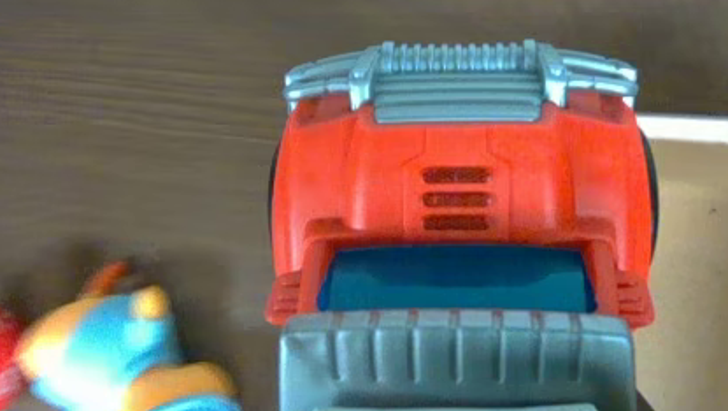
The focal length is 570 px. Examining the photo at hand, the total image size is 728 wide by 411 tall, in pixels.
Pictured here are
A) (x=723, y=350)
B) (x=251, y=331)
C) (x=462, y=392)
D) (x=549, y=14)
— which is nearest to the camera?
(x=462, y=392)

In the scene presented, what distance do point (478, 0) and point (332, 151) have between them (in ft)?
0.710

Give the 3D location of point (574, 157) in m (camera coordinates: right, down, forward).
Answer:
(0.030, -0.007, 0.077)

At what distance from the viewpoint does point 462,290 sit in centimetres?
7.2

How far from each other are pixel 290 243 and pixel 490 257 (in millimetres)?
29

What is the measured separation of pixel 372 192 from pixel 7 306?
33.9 cm

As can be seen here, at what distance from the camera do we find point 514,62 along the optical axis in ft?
0.270

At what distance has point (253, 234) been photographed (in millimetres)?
297

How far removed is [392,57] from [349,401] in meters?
0.049

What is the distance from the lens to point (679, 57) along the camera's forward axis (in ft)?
0.765

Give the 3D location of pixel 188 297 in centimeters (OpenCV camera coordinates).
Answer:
(-8.9, 4.7, 30.5)

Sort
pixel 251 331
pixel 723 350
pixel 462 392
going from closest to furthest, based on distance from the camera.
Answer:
pixel 462 392 < pixel 723 350 < pixel 251 331

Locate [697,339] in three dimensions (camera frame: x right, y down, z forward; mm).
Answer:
(135, 55, 215)

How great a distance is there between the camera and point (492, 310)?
0.223ft

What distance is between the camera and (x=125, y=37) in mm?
343

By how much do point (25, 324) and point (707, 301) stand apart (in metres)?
0.348

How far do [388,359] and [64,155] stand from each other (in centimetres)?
33.2

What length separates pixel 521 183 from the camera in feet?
0.245

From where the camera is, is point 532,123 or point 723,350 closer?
point 532,123

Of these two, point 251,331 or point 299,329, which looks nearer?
point 299,329

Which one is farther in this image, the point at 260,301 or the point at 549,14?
the point at 260,301

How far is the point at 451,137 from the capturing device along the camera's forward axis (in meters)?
0.078

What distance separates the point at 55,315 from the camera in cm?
28.1
